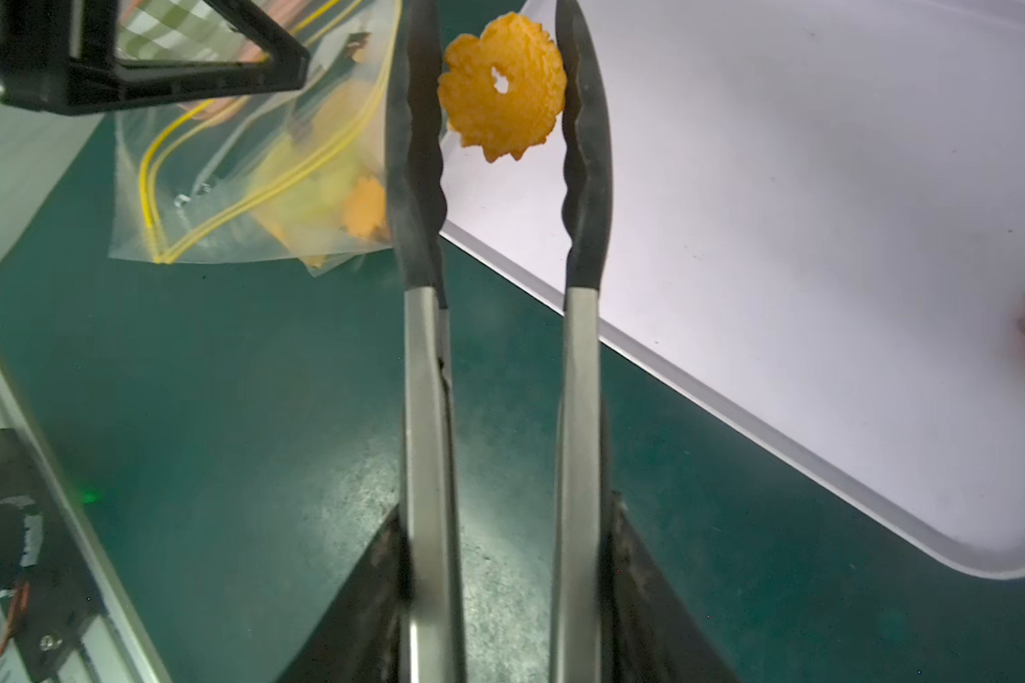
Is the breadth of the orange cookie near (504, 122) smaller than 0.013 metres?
No
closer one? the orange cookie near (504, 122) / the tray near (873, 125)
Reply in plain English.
Pretty sure it's the orange cookie.
